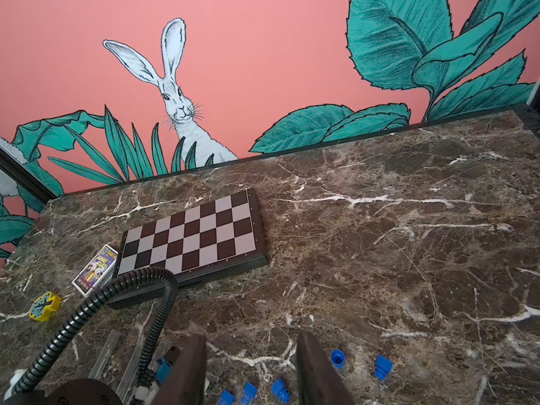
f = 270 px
To face the test tube at (249, 390) head-on, the arm should shift in its camera frame down.
To face the blue stopper at (279, 386) head-on, the arm should shift in its camera frame down.
The chessboard at (204, 242) sits 14.7 in from the gripper's fingertips.
With respect to the gripper tips, the lateral displacement of the blue stopper at (279, 386) is 1.4 in right.
Relative to the camera, the blue stopper at (279, 386) sits at a depth of 12.2 in.
